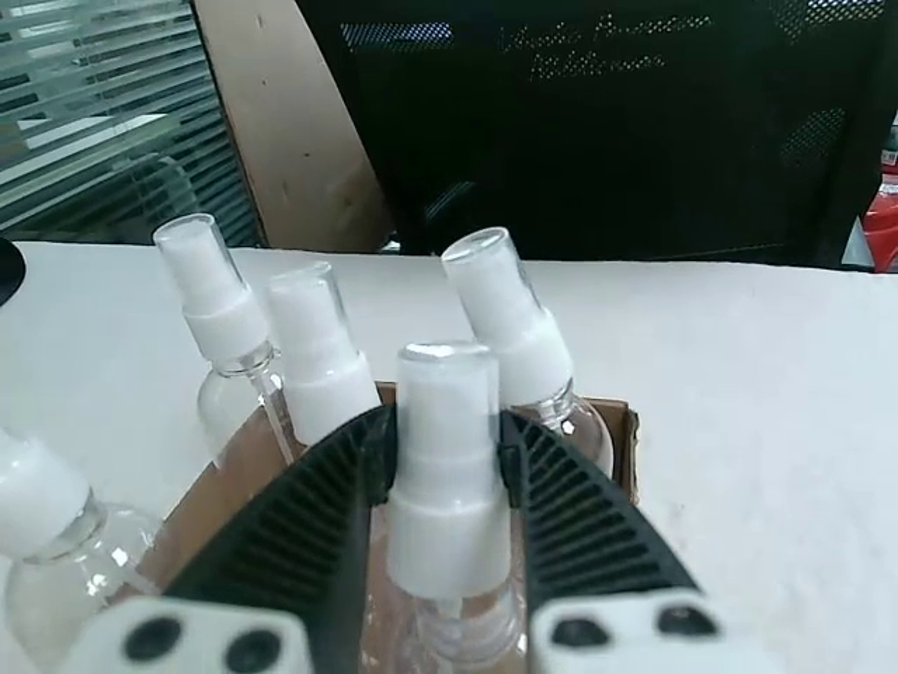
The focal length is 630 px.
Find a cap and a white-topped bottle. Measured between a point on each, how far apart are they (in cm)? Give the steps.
Cap: at (222, 312), depth ≈ 19.3 cm
White-topped bottle: at (239, 400), depth ≈ 21.0 cm
Difference in the image plane ≈ 2.9 cm
Depth difference = 21.0 − 19.3 = 1.7 cm
Distance = √(difference in the image plane² + depth difference²) = √(2.9² + 1.7²) = 3.4 cm
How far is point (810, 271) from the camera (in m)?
0.436
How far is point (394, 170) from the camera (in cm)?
56.9
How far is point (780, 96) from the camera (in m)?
0.458
